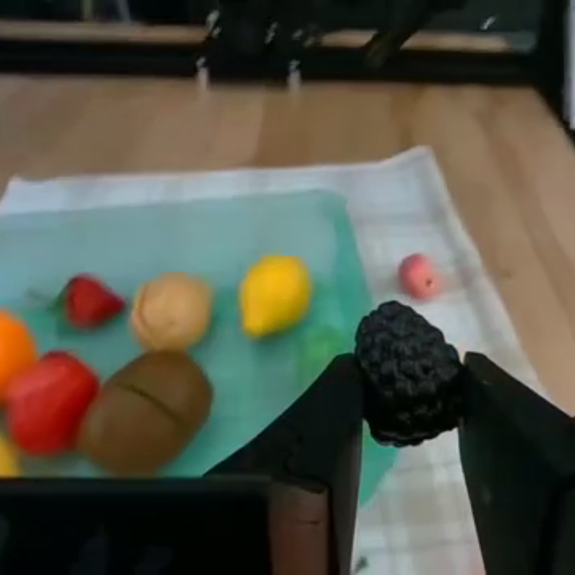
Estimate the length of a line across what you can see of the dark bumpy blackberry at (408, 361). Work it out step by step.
True span ~ 3.0 cm
Edges: (399, 303), (421, 441)
Span in the image = sqrt((421 - 399)**2 + (441 - 303)**2) = 140 px
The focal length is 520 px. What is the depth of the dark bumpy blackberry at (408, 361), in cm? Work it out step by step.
Depth = focal length * true span / span in the image = 520 * 3.0 / 140 = 11.1 cm
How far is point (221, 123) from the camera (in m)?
0.55
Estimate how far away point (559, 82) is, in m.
0.62
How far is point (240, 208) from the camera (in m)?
0.33
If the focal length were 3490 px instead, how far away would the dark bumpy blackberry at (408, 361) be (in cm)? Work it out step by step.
Depth = focal length * true span / span in the image = 3490 * 3.0 / 140 = 74.8 cm
